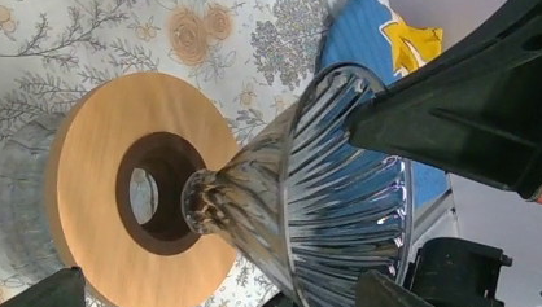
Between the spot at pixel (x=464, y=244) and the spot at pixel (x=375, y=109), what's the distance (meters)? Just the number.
0.308
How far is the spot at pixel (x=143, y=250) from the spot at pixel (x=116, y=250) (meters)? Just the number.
0.016
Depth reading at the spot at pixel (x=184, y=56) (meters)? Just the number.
0.442
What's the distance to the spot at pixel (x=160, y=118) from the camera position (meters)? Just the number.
0.273
